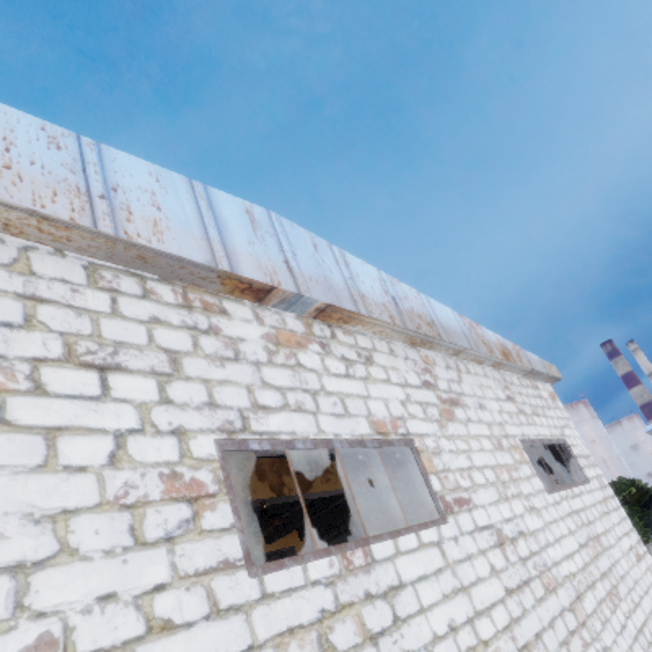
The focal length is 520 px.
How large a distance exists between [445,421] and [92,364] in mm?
4792

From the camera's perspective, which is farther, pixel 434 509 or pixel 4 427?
pixel 434 509

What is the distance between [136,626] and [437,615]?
2.86 metres

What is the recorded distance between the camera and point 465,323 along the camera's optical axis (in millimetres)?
9341

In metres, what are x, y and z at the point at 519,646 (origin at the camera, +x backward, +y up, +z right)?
(-5.27, -3.43, 2.07)

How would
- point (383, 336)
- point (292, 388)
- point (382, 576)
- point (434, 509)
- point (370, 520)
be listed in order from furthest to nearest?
point (370, 520) → point (383, 336) → point (434, 509) → point (292, 388) → point (382, 576)

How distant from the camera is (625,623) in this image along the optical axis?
7515mm

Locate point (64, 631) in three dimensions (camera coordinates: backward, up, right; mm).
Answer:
(-2754, -1517, -1268)

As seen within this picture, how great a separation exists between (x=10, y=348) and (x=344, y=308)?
139 inches

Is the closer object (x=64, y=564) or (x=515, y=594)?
(x=64, y=564)

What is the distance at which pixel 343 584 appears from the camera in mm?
4130

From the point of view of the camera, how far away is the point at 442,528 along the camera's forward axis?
554cm

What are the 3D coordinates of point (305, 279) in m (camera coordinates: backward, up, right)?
(-5.97, 0.51, -0.19)

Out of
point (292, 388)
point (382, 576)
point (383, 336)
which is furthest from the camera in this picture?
point (383, 336)

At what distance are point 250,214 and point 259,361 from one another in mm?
1801

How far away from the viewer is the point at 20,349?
3.50 m

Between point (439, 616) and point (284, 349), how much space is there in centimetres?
295

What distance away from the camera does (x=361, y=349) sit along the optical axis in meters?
6.59

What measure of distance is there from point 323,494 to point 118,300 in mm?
8760

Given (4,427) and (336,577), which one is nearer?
(4,427)

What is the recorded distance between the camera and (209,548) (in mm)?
3546

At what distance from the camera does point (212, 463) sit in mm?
3973

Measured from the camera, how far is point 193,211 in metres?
5.18
